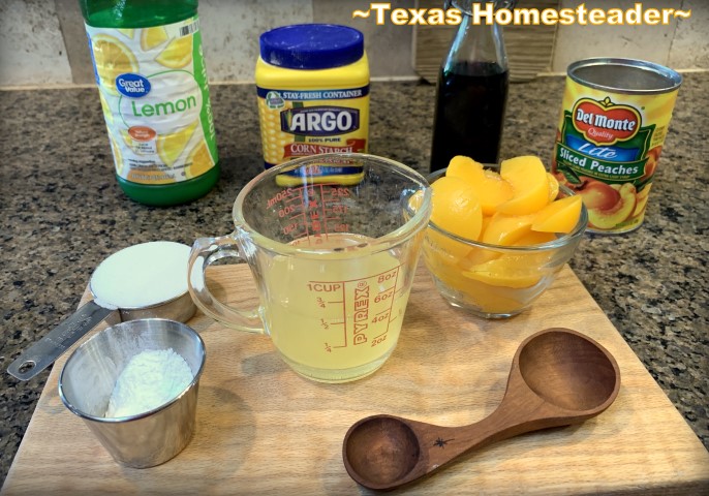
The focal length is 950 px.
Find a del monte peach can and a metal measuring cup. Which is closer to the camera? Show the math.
Del monte peach can: at (614, 136), depth ≈ 57.4 cm
Metal measuring cup: at (96, 316), depth ≈ 49.9 cm
Compare the depths: 49.9 < 57.4
Closer: metal measuring cup
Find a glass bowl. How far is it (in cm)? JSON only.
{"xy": [495, 267], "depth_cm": 49.4}
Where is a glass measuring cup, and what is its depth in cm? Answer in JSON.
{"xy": [322, 261], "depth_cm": 44.0}
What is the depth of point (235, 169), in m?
0.70
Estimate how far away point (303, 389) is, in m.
0.48
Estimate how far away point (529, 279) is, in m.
0.50
